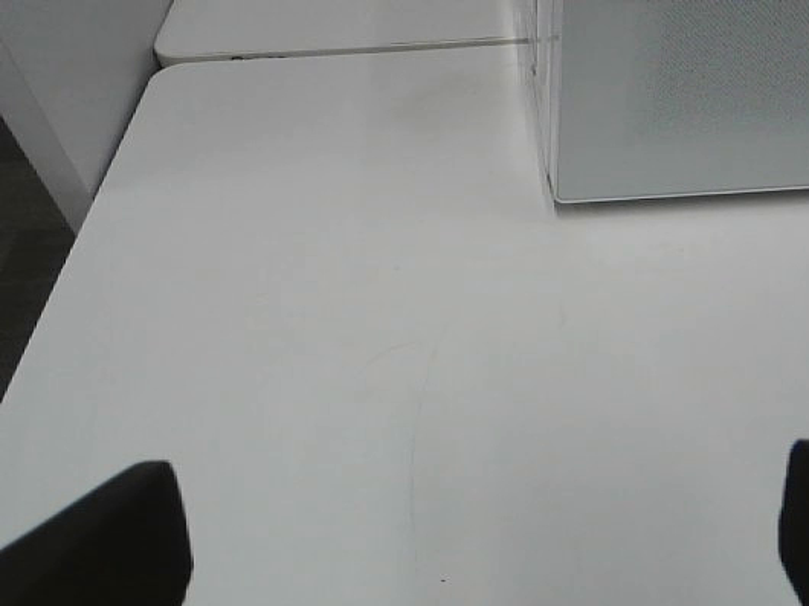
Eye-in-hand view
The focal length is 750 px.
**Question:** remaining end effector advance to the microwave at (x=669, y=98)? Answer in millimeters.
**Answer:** roughly 382 millimeters

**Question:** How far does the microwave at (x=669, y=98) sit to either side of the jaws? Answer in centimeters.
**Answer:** 12 centimeters right

